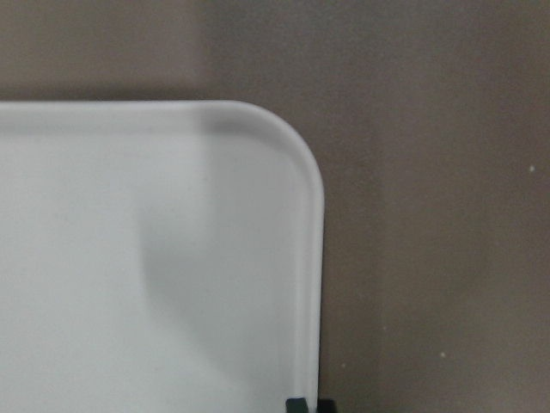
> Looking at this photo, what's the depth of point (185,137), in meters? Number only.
0.150
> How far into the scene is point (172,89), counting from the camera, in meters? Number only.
0.152
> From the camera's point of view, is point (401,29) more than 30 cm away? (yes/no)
no
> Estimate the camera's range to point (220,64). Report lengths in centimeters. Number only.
14.9
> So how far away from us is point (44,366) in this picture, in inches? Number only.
6.6
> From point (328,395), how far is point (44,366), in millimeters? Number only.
120
